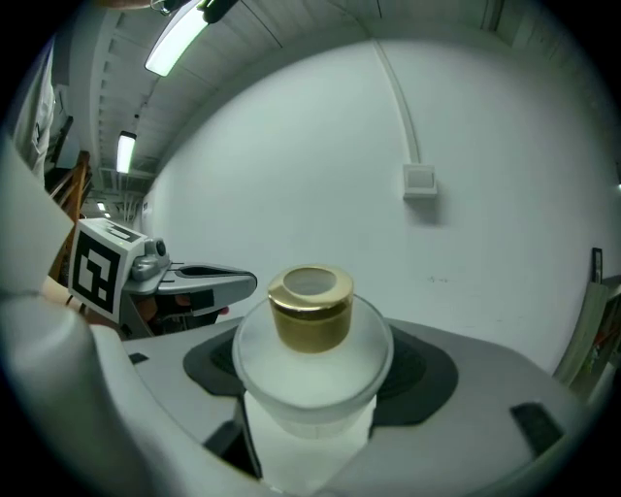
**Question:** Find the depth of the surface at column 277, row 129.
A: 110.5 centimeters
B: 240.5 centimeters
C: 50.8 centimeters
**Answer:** C

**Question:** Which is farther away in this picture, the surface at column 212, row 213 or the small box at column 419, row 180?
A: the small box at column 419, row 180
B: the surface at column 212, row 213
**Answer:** B

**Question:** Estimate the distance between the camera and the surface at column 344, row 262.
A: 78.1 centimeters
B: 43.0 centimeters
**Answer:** B

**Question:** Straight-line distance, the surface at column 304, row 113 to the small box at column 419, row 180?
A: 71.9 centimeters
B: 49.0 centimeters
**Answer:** B

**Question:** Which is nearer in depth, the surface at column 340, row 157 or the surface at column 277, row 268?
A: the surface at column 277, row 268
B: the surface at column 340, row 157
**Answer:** B

